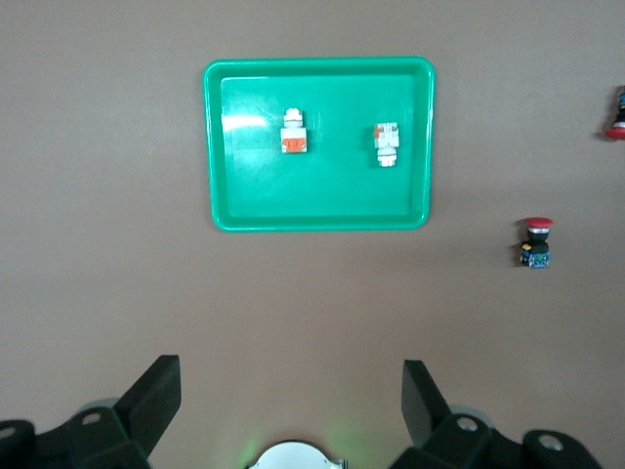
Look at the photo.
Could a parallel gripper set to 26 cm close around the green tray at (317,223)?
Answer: No.
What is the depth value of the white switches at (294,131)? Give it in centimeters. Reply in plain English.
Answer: It's about 55.0 cm away.
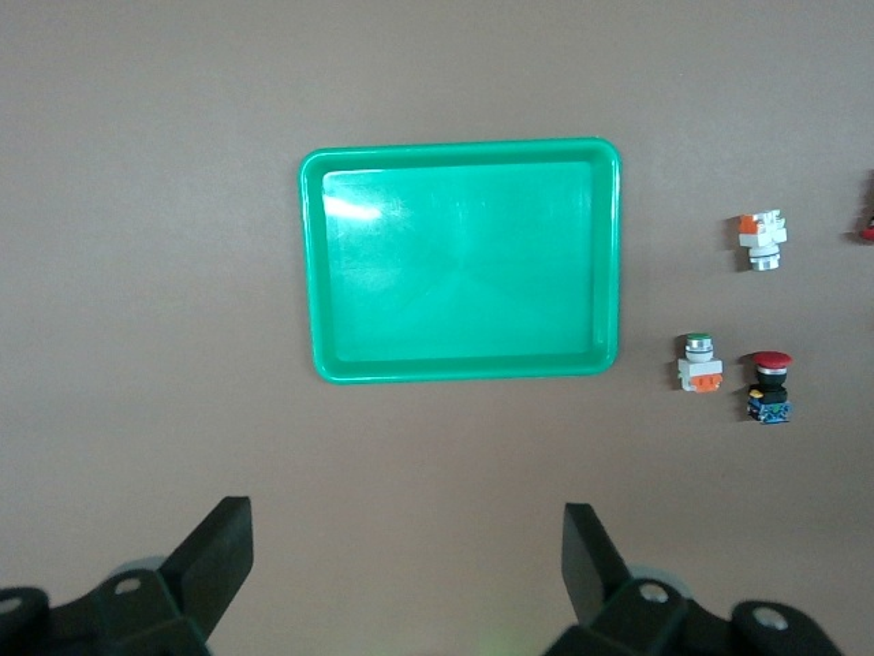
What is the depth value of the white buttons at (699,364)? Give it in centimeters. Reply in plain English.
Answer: It's about 58.7 cm away.
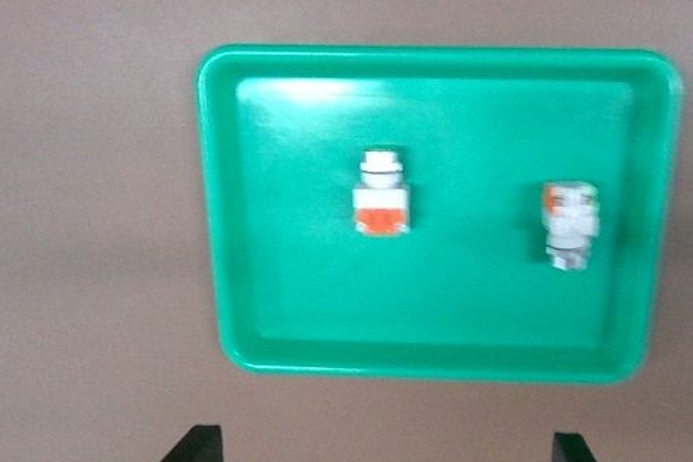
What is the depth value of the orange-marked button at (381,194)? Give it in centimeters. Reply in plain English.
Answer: It's about 40.0 cm away.
